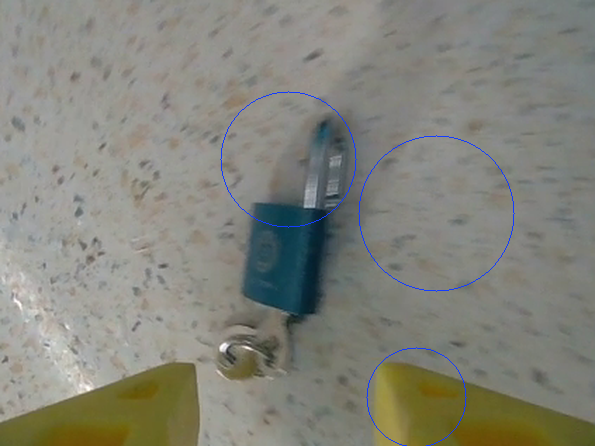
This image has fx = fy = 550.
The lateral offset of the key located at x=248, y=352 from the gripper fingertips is 0.9 centimetres to the left.
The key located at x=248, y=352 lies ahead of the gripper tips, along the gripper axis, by 4.2 centimetres.
